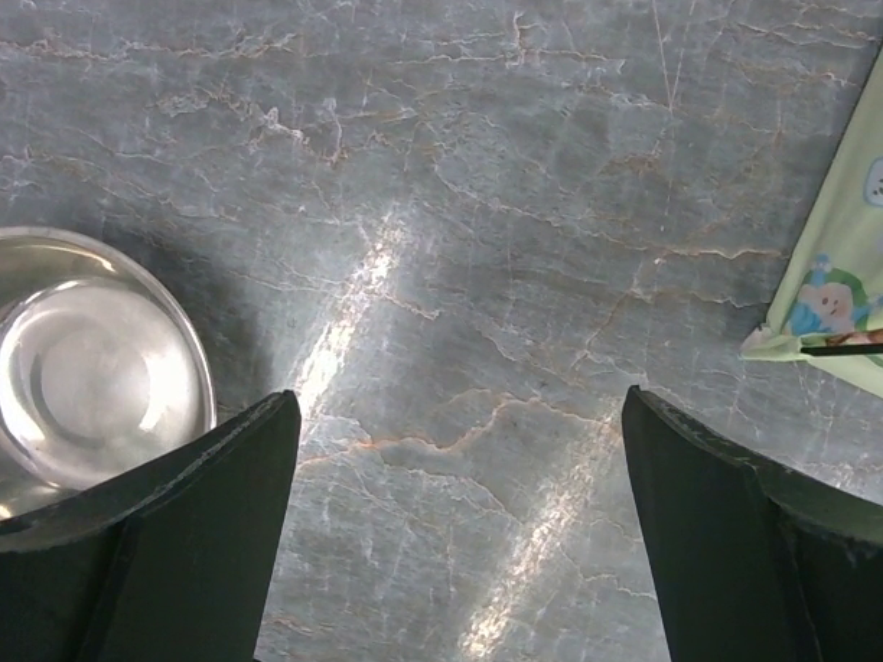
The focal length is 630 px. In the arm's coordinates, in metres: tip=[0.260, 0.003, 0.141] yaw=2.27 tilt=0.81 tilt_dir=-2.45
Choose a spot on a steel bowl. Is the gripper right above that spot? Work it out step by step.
Steel bowl: at (36, 385)
Where the gripper would land: (460, 350)
Offset right in the image ≈ -0.192 m
Offset up in the image ≈ -0.016 m
Image right, in the arm's axes = (cos(yaw), sin(yaw)) = (cos(2.27), sin(2.27)) = (-0.644, 0.765)
Image up, in the arm's axes = (-sin(yaw), cos(yaw)) = (-0.765, -0.644)
Move = offset right × image right + offset up × image up = -0.192 × (-0.644, 0.765) + (-0.016) × (-0.765, -0.644) = (0.136, -0.137) m
New position = tip + move = (0.260, 0.003) + (0.136, -0.137) = (0.396, -0.134) m
Length of the move = √(0.136² + (-0.137)²) = 0.193 m
Lined up (within 0.02 m)? 0.193 ≥ 0.02, so no
